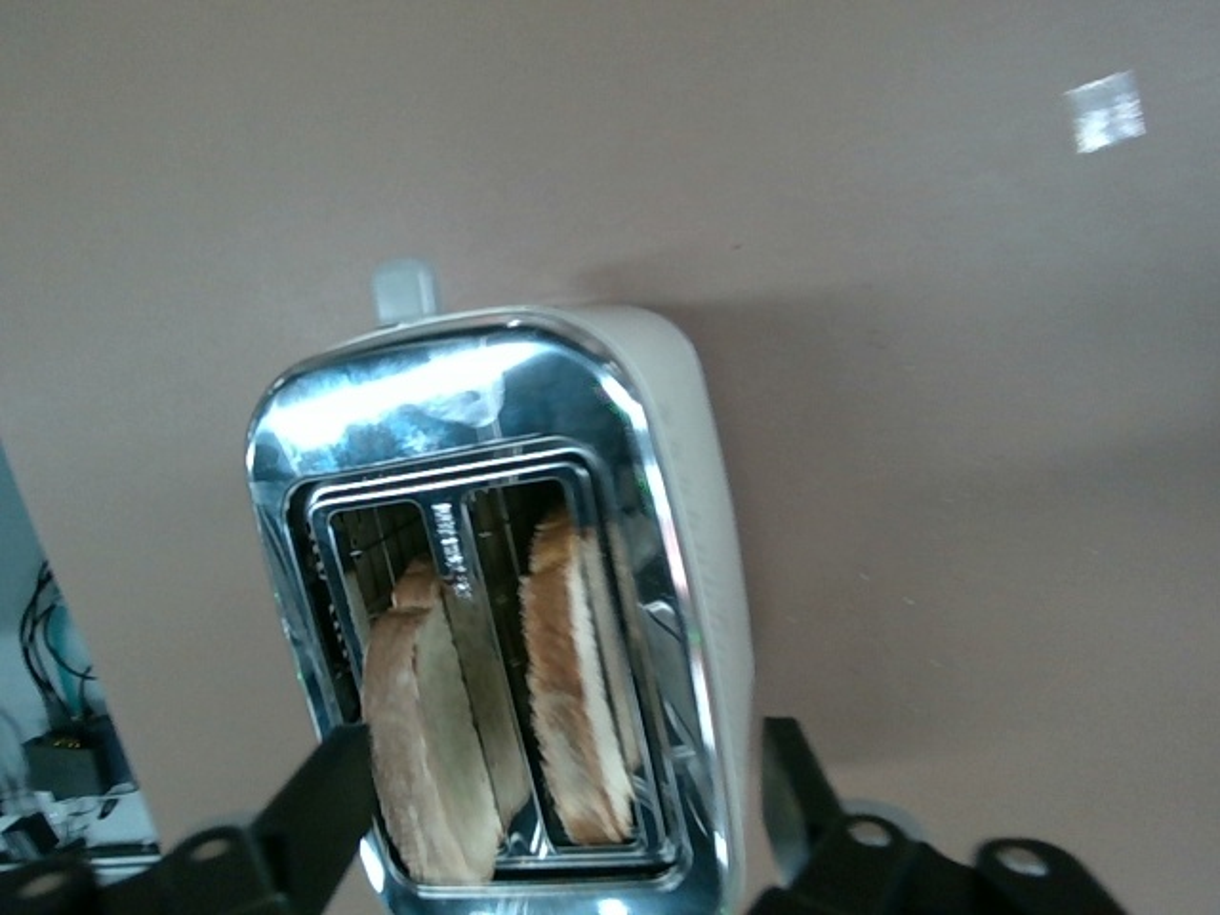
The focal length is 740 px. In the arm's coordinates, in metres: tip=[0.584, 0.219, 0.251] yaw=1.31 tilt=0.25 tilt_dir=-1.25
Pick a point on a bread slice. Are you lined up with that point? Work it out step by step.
Bread slice: pixel (565, 601)
Where the gripper would land: (636, 599)
Error right in the image: about -0.019 m
Error up in the image: about 0.006 m
Image right, in the arm's axes = (cos(yaw), sin(yaw)) = (cos(1.31), sin(1.31)) = (0.258, 0.966)
Image up, in the arm's axes = (-sin(yaw), cos(yaw)) = (-0.966, 0.258)
Move = error right * image right + error up * image up = -0.019 * (0.258, 0.966) + 0.006 * (-0.966, 0.258) = (-0.011, -0.017) m
Goal = tip + move = (0.584, 0.219) + (-0.011, -0.017) = (0.573, 0.202) m
Length of the move = sqrt((-0.011)^2 + (-0.017)^2) = 0.02025 m
Lined up (within 0.02 m)? 0.02025 >= 0.02, so no
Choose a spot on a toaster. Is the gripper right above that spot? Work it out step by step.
Toaster: pixel (426, 443)
Where the gripper would land: (636, 599)
Error right in the image: about -0.068 m
Error up in the image: about 0.052 m
Image right, in the arm's axes = (cos(yaw), sin(yaw)) = (cos(1.31), sin(1.31)) = (0.258, 0.966)
Image up, in the arm's axes = (-sin(yaw), cos(yaw)) = (-0.966, 0.258)
Move = error right * image right + error up * image up = -0.068 * (0.258, 0.966) + 0.052 * (-0.966, 0.258) = (-0.068, -0.052) m
Goal = tip + move = (0.584, 0.219) + (-0.068, -0.052) = (0.516, 0.167) m
Length of the move = sqrt((-0.068)^2 + (-0.052)^2) = 0.086 m
Lined up (within 0.02 m)? 0.086 >= 0.02, so no
